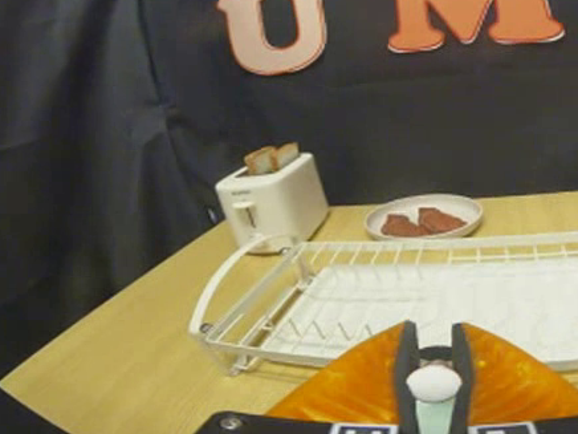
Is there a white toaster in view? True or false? True
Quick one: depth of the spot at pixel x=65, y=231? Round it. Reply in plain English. I'd estimate 38 inches.
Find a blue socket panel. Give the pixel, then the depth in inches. No blue socket panel in view, so I can't say.
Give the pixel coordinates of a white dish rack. x=436, y=300
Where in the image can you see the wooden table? x=131, y=360
